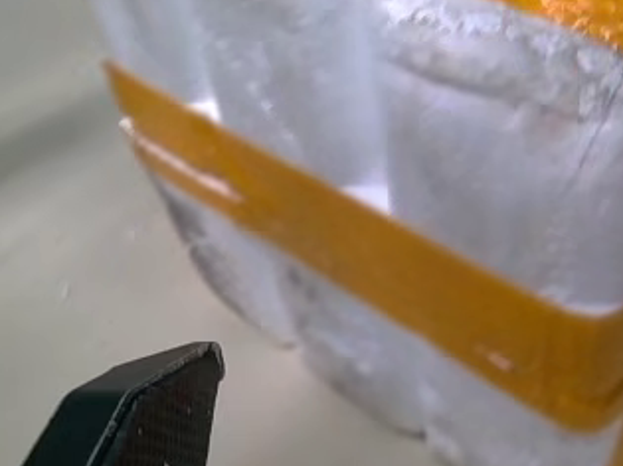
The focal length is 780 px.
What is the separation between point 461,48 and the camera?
15.9 centimetres

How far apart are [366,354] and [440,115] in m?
0.139

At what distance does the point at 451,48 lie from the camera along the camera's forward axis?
16.1 centimetres

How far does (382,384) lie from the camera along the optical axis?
29.7 centimetres

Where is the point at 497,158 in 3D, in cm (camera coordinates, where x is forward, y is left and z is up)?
(16.5, -3.9, 1.6)

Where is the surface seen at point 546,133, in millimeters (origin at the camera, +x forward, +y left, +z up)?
(151, -46, 19)

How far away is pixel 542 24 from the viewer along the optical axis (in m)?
0.145

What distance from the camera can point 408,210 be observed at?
20.4 centimetres

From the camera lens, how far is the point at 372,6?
17.4 cm

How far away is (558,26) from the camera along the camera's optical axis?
0.143 meters

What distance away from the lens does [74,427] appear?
0.237ft

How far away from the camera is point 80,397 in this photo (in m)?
0.077

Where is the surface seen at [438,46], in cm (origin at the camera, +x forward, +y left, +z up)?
(16.4, -2.6, 3.8)
